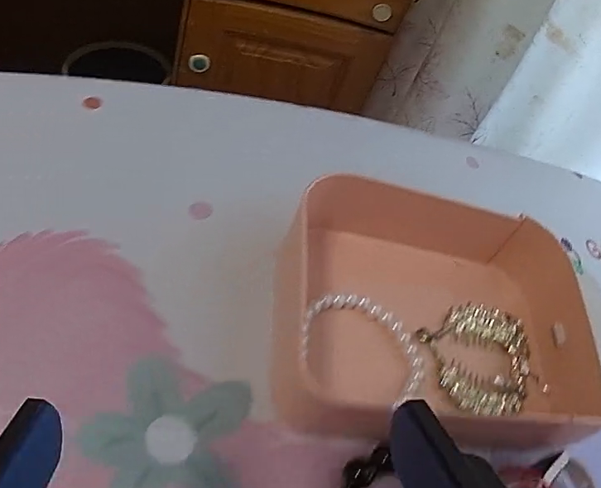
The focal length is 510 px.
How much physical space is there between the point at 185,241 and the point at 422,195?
13.5 centimetres

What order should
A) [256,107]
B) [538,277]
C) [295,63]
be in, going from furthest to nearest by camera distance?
[295,63], [256,107], [538,277]

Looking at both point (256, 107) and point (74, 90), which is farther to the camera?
point (256, 107)

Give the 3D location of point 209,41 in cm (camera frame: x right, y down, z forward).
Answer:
(-14.0, -32.9, 77.1)

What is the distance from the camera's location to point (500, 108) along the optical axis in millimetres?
534

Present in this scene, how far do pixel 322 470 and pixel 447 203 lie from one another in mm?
163

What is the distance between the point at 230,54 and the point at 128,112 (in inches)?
20.70

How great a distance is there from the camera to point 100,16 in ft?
2.809

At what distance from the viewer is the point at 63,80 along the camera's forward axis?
1.056 feet

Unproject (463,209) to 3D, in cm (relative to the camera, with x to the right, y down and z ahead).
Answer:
(9.8, -2.1, 29.2)

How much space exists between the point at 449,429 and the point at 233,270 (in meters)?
0.137

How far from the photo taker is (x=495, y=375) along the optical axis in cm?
27.4

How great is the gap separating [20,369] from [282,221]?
16.8 centimetres

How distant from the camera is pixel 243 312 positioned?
25.6 centimetres

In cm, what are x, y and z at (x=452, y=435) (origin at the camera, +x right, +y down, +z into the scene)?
(7.5, 9.0, 22.4)

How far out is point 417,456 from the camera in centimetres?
10.2

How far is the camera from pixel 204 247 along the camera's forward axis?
27.2cm

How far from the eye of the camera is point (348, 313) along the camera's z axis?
10.69 inches

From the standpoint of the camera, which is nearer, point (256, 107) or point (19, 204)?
point (19, 204)

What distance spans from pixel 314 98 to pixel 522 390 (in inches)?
27.90

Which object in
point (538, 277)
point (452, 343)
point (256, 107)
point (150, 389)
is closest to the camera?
point (150, 389)

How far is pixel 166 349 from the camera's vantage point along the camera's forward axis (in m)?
0.230

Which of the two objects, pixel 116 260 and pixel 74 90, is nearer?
pixel 116 260
